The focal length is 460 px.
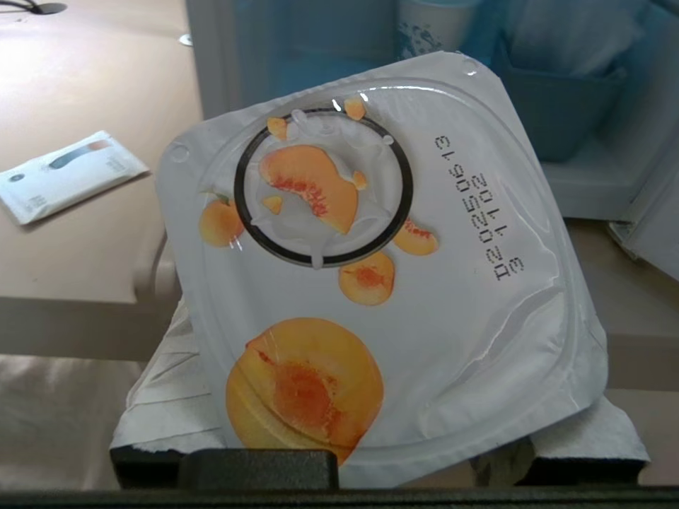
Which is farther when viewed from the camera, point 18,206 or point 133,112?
point 133,112

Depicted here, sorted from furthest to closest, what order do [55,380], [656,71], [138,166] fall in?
[55,380], [138,166], [656,71]

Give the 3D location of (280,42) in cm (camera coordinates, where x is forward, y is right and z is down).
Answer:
(44.8, -5.8, -20.7)

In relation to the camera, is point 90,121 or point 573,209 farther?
point 90,121

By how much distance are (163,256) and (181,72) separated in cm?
36.4

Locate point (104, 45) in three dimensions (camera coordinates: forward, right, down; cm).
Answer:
(64.9, -34.3, -30.4)

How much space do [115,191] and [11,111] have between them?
0.725 ft

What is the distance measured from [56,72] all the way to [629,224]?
680 mm

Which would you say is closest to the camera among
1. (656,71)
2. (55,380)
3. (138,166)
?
(656,71)

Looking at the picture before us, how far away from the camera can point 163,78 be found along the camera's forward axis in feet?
1.905

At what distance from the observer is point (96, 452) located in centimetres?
67.4

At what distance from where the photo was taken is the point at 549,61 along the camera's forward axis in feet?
1.171

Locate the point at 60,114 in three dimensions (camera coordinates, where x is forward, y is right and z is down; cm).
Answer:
(50.9, -32.1, -16.0)

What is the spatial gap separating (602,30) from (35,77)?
62.8 cm

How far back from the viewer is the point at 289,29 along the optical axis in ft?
1.561

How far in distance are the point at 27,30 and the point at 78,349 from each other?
0.576 meters

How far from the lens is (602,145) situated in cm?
41.1

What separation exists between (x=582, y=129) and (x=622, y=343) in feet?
0.549

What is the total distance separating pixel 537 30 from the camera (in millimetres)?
348

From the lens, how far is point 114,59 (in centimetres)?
61.6

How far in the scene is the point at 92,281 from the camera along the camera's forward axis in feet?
1.131

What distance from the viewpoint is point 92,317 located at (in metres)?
0.346
